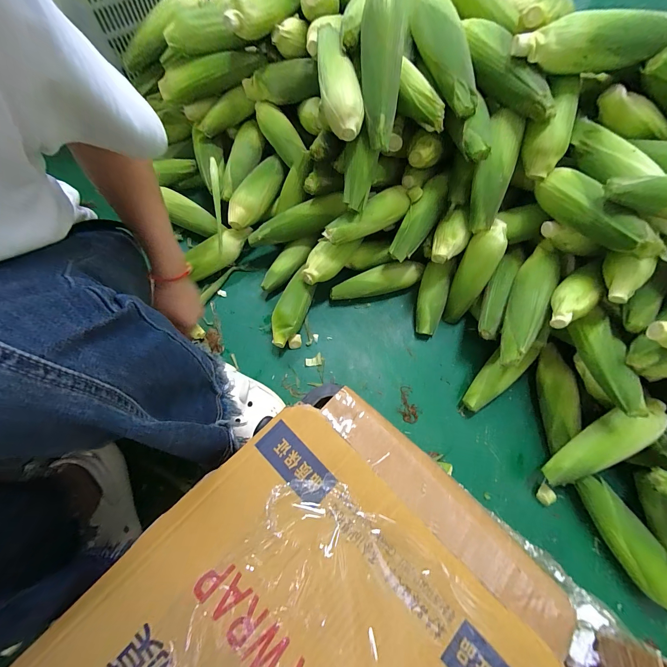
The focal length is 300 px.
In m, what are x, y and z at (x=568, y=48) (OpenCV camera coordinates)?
(0.336, -0.408, 0.437)

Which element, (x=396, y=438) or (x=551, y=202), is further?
(x=551, y=202)

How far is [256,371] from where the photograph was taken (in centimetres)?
63.0

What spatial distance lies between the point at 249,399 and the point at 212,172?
19.91 inches

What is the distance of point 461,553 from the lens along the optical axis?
0.278m

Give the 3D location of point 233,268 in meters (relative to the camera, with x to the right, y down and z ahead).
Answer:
(-0.233, -0.152, 0.712)

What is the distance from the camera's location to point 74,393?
6.75 inches

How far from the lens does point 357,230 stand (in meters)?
0.583

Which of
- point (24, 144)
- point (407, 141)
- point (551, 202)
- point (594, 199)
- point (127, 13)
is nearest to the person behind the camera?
point (24, 144)

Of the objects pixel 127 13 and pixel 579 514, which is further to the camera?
pixel 127 13

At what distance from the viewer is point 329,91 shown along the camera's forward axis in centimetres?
48.0

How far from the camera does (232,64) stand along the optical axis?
24.82 inches

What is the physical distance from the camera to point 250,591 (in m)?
0.267

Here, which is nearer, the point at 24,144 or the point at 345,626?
the point at 24,144

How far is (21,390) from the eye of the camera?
6.00 inches

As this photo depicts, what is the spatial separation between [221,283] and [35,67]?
56.6 cm

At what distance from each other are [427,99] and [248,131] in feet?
1.352

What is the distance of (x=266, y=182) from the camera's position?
2.184 feet

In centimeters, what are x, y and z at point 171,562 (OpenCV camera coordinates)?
(-14.4, 20.3, 27.0)

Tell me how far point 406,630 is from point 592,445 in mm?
454

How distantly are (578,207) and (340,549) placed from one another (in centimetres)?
57.8

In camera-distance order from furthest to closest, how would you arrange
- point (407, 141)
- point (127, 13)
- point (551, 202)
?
1. point (127, 13)
2. point (407, 141)
3. point (551, 202)

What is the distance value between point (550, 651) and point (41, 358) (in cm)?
43.3
